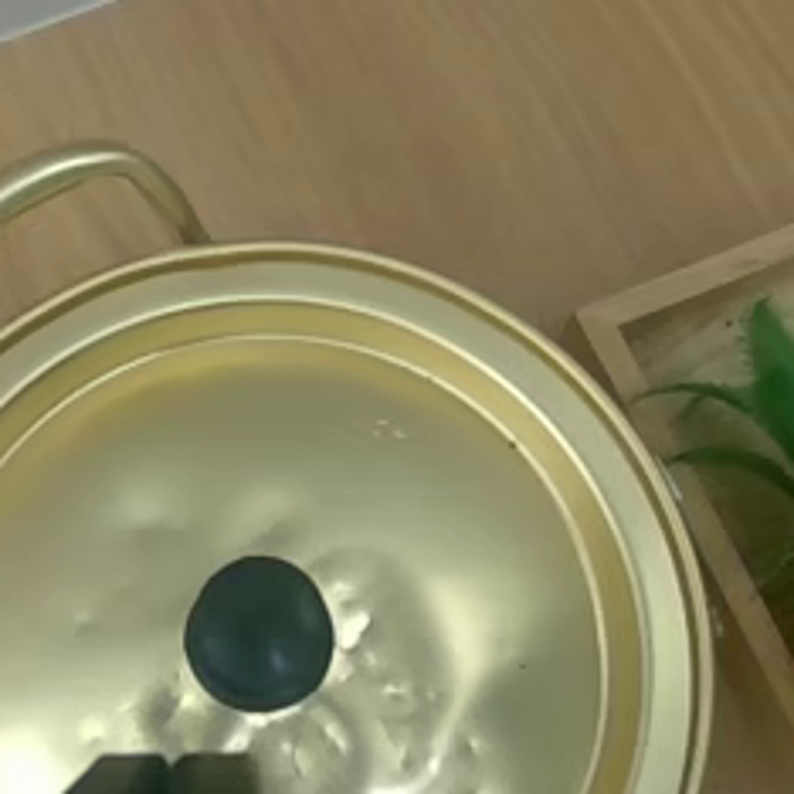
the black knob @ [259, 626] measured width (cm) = 2.6
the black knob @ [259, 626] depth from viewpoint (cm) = 22.8
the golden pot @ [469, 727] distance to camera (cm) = 24.9
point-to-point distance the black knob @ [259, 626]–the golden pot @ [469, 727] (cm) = 4.9
